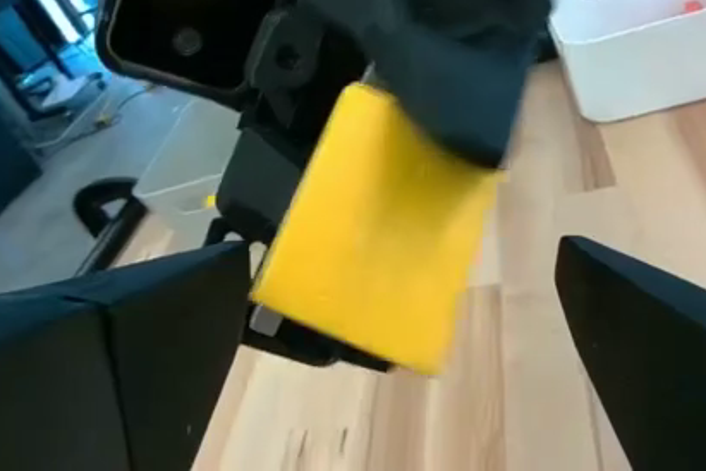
From the wrist camera view, how far is the yellow block at (380, 222) from the fingertips (m)? A rough figure will do.
Answer:
0.01
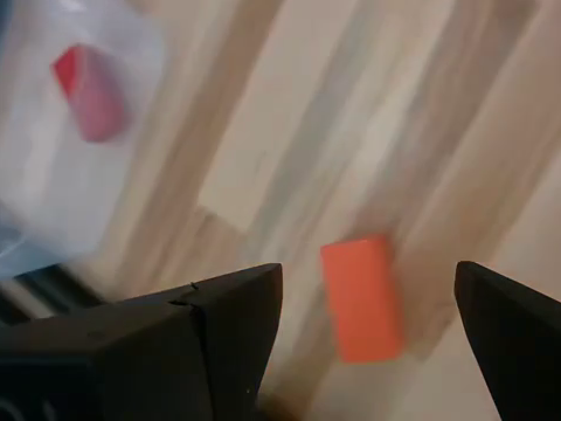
From the wrist camera view, how far is the orange block from the fingertips (m)? A rough figure will do.
Answer:
0.09
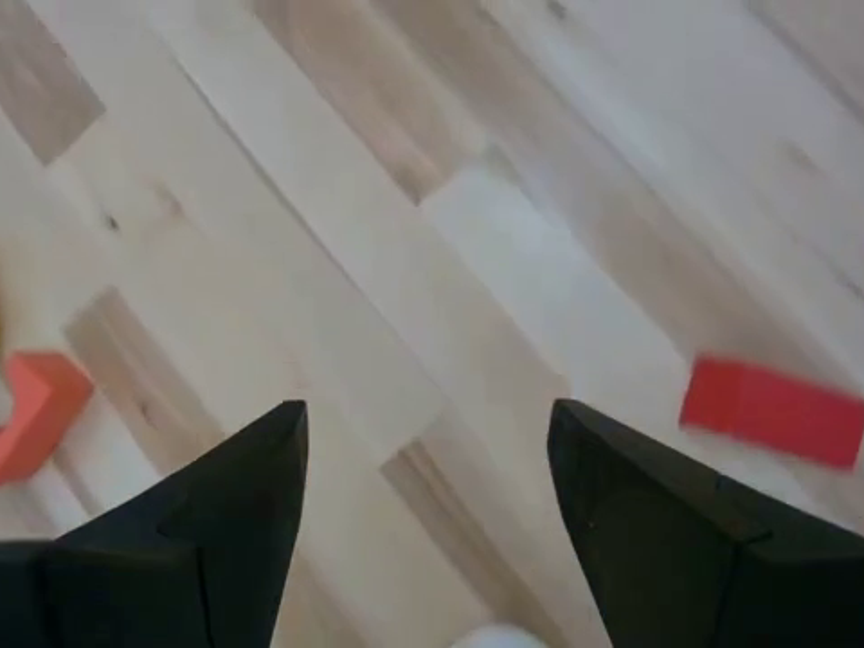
From the wrist camera view, how far is the red wedge from the fingertips (m)? A rough figure will do.
Answer:
0.18
